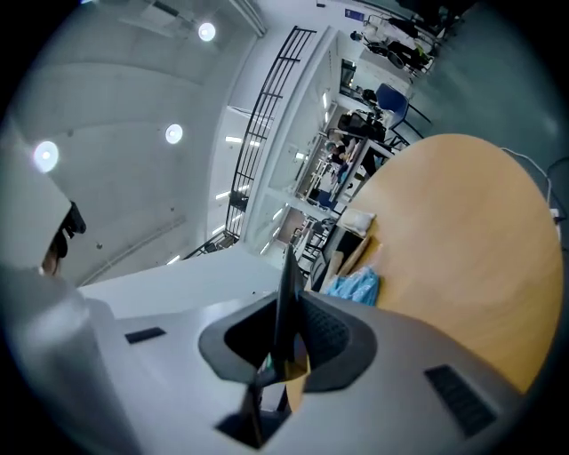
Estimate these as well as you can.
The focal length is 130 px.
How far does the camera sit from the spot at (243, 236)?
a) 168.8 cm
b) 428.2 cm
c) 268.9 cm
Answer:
b
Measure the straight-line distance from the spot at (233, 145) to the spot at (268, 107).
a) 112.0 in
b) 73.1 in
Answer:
b
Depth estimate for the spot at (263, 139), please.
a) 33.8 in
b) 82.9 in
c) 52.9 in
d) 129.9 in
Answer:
d
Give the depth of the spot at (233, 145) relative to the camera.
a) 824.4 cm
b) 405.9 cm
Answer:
b
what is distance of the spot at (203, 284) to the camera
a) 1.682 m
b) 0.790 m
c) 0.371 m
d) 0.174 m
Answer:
a
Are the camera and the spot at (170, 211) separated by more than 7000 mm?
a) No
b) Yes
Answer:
a
